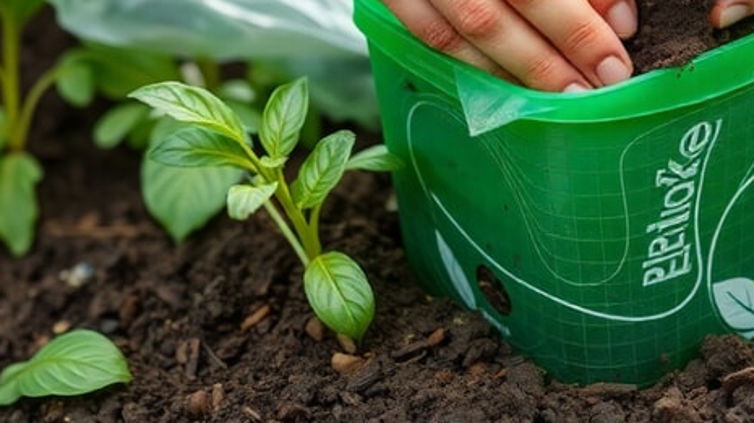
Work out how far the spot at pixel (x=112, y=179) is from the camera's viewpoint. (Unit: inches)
36.0 in.
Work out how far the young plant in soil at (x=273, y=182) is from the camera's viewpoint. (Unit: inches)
28.0 in.
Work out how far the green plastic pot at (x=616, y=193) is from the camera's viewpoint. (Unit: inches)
26.7 in.
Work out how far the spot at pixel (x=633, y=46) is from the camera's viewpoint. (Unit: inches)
26.4 in.
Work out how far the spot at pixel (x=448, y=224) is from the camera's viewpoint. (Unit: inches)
29.1 in.
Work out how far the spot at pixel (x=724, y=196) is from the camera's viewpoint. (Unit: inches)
27.7 in.
